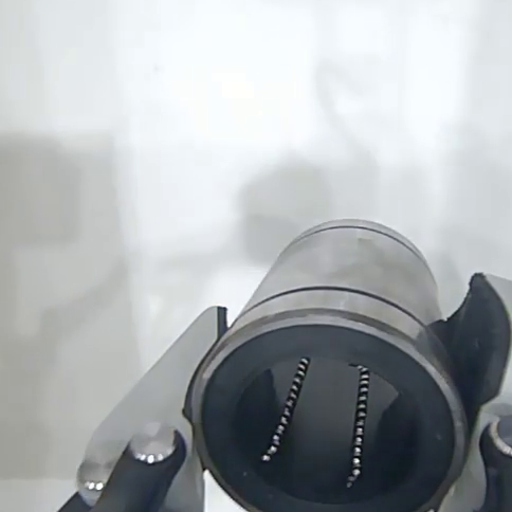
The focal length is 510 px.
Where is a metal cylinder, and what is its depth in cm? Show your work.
Position in the image: (355, 294)
Edge pixels: (191, 415), (447, 357)
Size in the image = √((447 − 191)² + (415 − 357)²) = 262 px
Physical size ≈ 5.0 cm
Depth = focal length × physical size / size in the image = 510 × 5.0 / 262 = 9.7 cm
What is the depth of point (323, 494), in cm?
10.5
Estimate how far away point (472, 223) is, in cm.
20.1
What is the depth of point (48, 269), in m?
0.208
